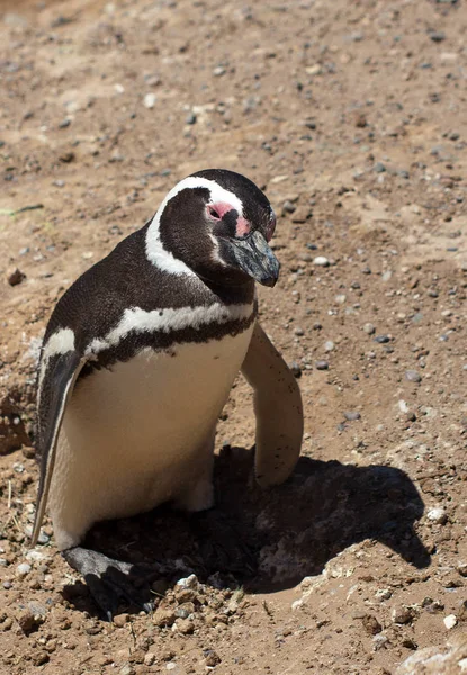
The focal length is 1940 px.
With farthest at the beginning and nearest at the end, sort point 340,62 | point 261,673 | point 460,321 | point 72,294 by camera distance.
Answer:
point 340,62
point 460,321
point 72,294
point 261,673

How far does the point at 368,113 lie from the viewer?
417 inches

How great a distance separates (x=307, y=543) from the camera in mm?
6727

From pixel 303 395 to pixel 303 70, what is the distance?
411cm

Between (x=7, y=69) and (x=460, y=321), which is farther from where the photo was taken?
(x=7, y=69)

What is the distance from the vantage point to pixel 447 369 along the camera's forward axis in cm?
740

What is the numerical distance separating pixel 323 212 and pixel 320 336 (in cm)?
113

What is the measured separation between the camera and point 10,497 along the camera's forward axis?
25.0 ft

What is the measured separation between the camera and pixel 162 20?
1323cm

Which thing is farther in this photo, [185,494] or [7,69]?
[7,69]

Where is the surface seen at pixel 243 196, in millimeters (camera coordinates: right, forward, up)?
(29, 5645, 410)

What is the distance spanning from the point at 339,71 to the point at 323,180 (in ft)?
6.70

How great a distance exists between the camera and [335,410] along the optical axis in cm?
761

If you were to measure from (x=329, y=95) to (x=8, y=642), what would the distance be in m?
5.52

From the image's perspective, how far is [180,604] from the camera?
6480mm

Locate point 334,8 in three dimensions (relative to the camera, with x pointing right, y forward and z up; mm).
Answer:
(650, 12484, 2113)

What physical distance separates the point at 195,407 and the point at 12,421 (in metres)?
2.00

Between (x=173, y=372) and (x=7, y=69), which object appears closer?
(x=173, y=372)

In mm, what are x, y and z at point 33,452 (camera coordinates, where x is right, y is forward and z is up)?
(-835, 8102, -481)

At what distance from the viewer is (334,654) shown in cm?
527

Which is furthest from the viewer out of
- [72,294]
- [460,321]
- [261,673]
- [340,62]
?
[340,62]

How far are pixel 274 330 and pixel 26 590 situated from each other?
1958 mm

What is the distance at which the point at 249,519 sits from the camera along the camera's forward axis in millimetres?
7441
